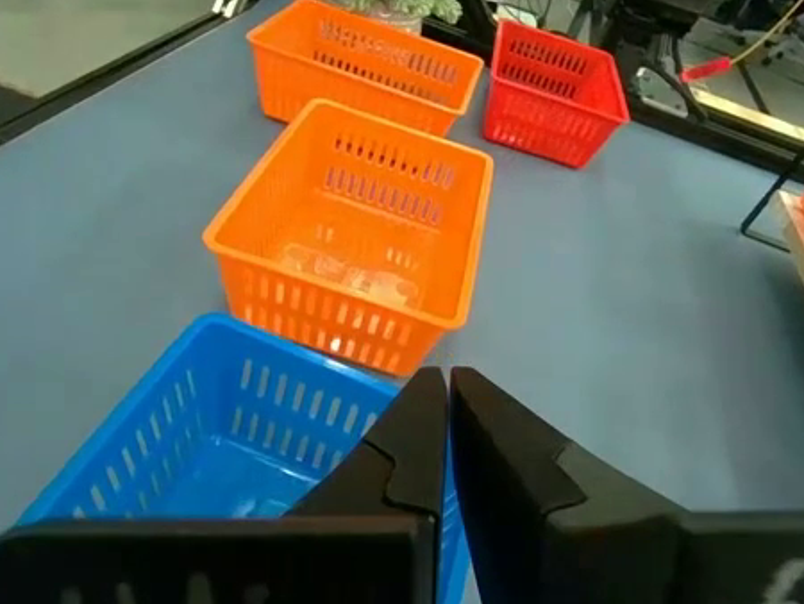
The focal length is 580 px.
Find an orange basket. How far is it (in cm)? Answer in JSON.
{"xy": [345, 231], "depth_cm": 34.5}
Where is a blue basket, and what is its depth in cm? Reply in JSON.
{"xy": [247, 413], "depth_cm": 22.0}
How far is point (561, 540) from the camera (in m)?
0.055
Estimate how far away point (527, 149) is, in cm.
47.0
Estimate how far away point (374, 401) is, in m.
0.202
